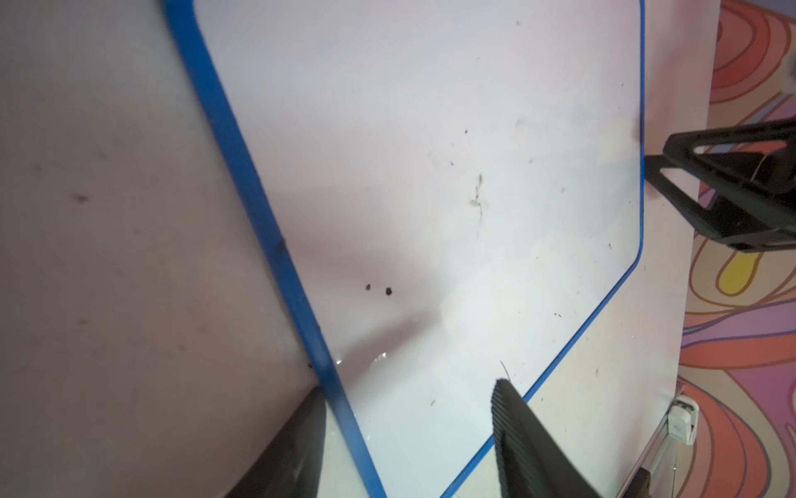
How far must the arm move sideways so the gripper is aligned with the blue-rimmed whiteboard @ (432, 130)?
right 1.3 cm
Project the fingertip-to-blue-rimmed whiteboard @ (432, 130) vector onto the approach axis: how long is it?
[A] 2.9 cm
[B] 18.5 cm
[C] 5.3 cm
[D] 9.9 cm
[C]
Need the vertical delta between the gripper's pointing axis and the blue-rimmed whiteboard @ (432, 130) in tool coordinates.
[A] up 7.6 cm
[B] down 7.6 cm
[A]
